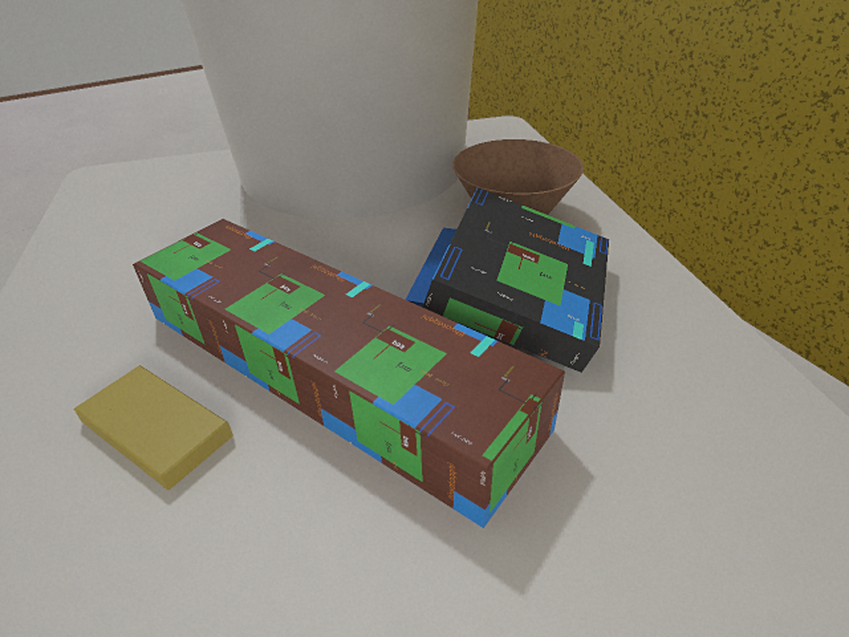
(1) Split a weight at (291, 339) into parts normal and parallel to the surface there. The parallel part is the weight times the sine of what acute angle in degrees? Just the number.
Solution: 0
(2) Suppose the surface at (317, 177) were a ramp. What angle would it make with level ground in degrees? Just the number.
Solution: 86
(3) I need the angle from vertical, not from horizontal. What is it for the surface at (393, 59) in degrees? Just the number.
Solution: 4
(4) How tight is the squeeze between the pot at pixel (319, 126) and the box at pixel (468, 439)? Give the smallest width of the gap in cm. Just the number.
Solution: 7.8
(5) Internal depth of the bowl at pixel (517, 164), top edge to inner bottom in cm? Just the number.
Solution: 3.7
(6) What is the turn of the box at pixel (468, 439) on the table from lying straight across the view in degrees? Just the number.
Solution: 37
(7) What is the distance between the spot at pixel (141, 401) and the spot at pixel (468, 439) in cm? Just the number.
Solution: 17.1
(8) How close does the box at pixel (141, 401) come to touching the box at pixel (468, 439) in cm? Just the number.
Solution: 3.0
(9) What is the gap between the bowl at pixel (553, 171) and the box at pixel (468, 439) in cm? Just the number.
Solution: 12.7
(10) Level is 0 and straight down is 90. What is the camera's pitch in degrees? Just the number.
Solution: 39
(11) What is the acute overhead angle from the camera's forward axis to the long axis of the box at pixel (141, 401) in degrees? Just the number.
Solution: 54
